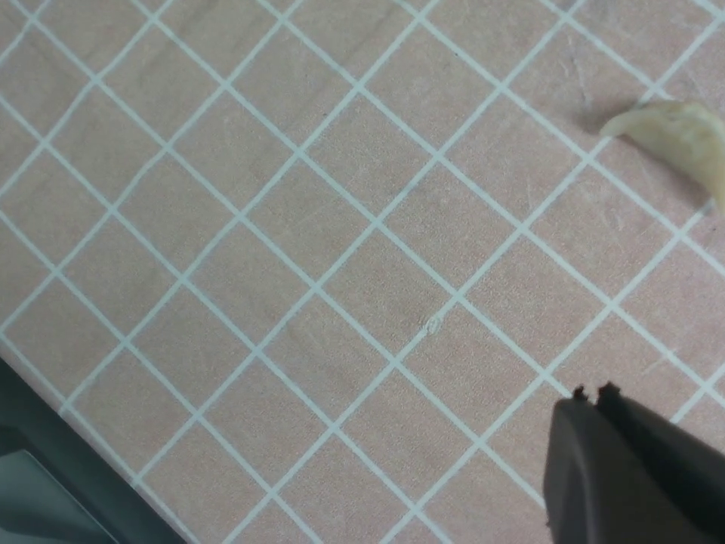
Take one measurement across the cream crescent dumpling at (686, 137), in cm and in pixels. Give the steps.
Real span ≈ 2.7 cm
Opposite edges: (668, 166), (706, 107)
Span in pixels = √((706 - 668)² + (166 - 107)²) = 70 px
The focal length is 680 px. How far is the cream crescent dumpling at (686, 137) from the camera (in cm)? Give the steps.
Distance = focal length · real span / span in pixels = 680 · 2.7 / 70 = 26.2 cm
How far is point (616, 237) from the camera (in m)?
0.289
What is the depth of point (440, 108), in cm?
30.5
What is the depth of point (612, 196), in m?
0.291
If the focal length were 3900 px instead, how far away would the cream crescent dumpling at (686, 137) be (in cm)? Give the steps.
Distance = focal length · real span / span in pixels = 3900 · 2.7 / 70 = 150.4 cm
